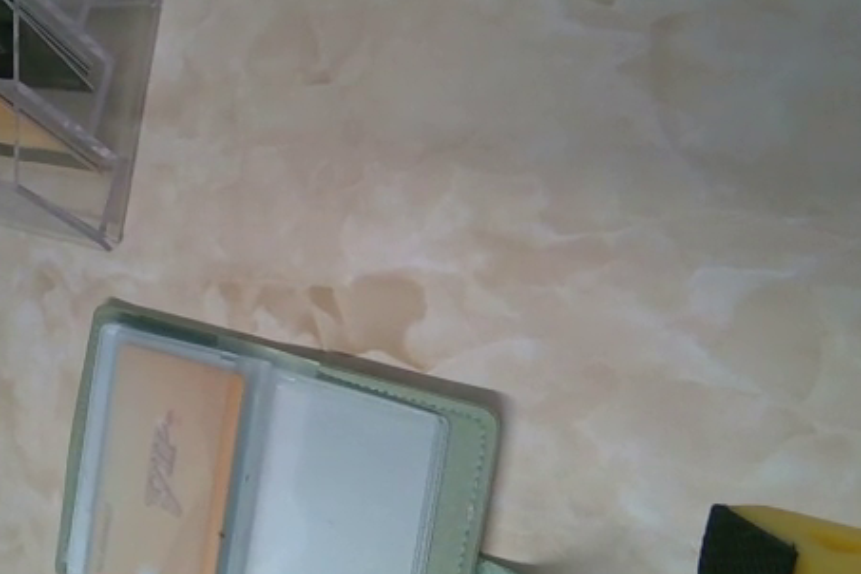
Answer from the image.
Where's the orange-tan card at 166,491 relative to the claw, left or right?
From what I can see, left.
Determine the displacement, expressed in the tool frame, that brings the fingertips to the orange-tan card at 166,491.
Move the gripper 5.7 centimeters to the left, 10.4 centimeters down and 12.2 centimeters forward.
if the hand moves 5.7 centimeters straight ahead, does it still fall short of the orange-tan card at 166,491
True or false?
true
